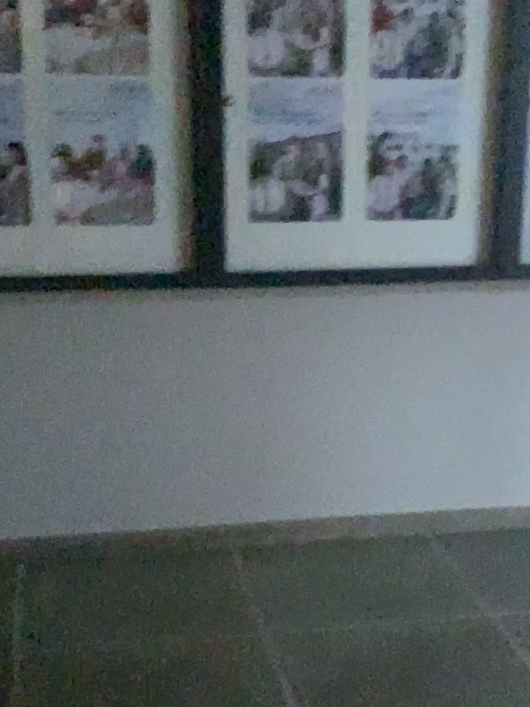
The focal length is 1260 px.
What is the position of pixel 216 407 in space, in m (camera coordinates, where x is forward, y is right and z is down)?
(4.08, -0.16, 0.17)

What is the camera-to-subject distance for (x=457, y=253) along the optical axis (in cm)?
408

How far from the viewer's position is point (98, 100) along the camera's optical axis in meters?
3.78

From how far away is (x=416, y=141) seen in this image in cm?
398

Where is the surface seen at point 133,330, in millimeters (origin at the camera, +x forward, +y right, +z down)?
(3976, -408, -71)

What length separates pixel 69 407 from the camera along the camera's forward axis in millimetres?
3993

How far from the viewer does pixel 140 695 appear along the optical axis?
10.5 feet

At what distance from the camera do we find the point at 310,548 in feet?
13.5

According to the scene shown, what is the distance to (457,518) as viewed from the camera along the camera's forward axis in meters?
4.30

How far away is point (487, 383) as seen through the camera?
13.9 ft

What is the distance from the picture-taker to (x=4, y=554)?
13.2ft

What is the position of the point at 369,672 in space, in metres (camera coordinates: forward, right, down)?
(3.31, 0.28, 0.85)
